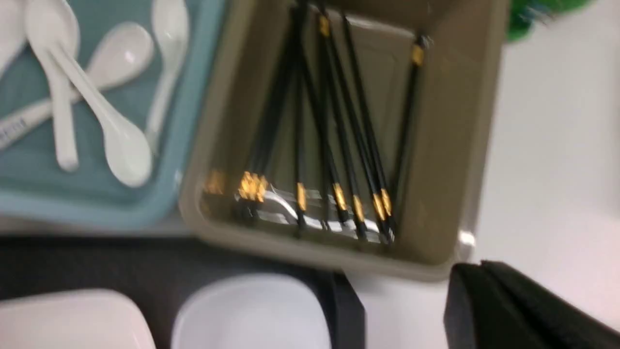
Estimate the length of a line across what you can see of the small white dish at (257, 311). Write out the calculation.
True size ~ 12.1 cm
Opposite edges: (179, 311), (322, 311)
Apparent size = 322 - 179 = 143 px
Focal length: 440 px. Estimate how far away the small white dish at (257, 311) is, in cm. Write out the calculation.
Depth = focal length * true size / apparent size = 440 * 12.1 / 143 = 37.2 cm
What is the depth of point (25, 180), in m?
0.38
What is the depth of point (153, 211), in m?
0.30
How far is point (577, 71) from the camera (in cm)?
48.9
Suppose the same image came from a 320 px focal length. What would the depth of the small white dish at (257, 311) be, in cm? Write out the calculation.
Depth = focal length * true size / apparent size = 320 * 12.1 / 143 = 27.1 cm
